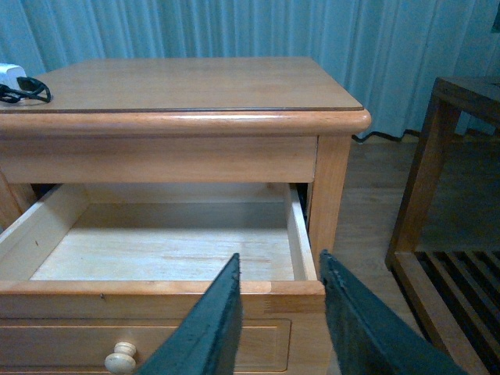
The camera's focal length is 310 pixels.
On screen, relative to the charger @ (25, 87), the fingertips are lower.
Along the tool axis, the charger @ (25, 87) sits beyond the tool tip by 281 mm.
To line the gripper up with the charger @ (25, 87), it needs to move 262 mm left.
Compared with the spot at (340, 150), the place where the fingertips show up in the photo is lower.
